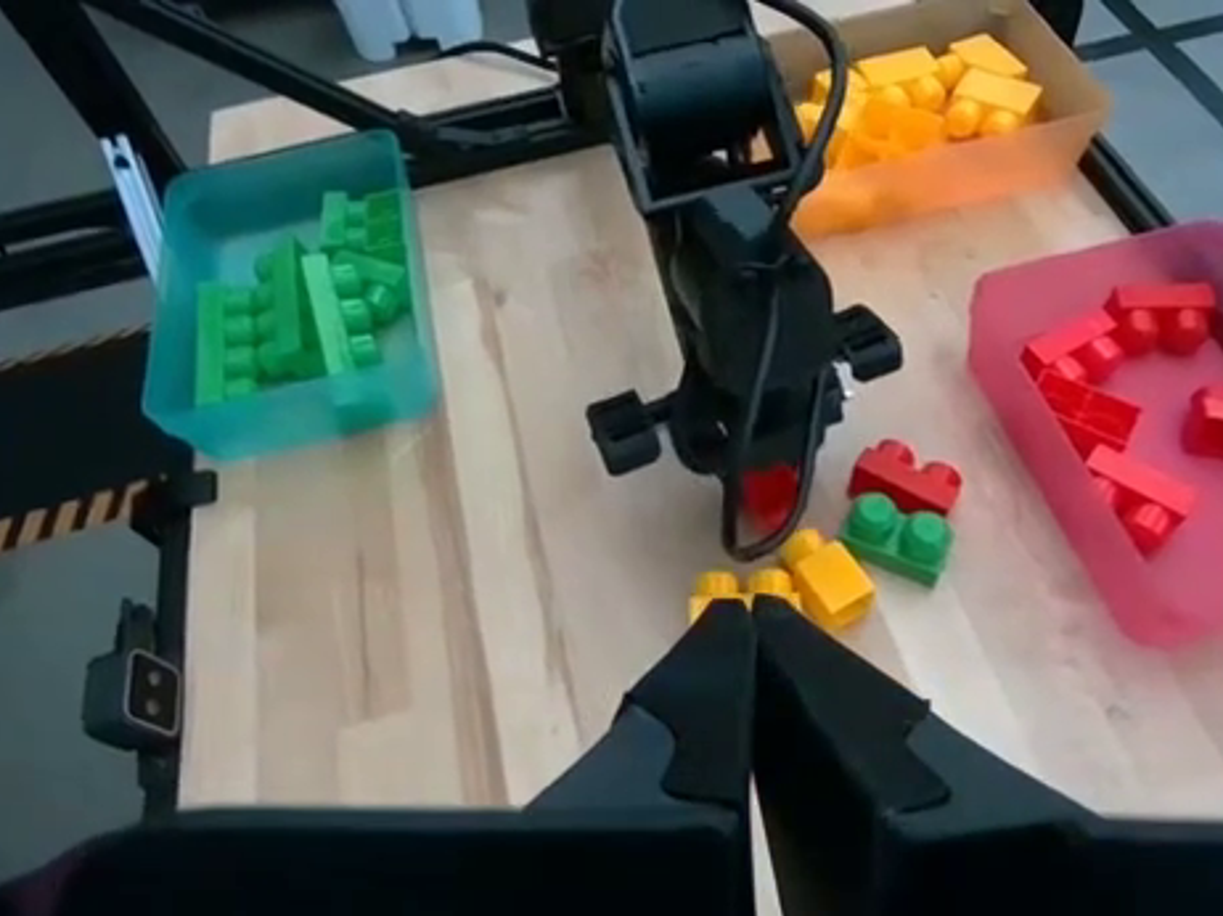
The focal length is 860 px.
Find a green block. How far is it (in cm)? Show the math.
Pixel: (896, 541)
Edges: (848, 518), (947, 556)
Size in pixels = √((947 - 848)² + (556 - 518)²) = 106 px
Physical size ≈ 6.0 cm
Depth = focal length · physical size / size in pixels = 860 · 6.0 / 106 = 48.7 cm
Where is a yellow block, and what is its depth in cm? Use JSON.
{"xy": [983, 54], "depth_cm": 72.1}
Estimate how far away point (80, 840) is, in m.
1.298
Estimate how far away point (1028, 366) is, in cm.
56.7
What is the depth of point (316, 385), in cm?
55.7
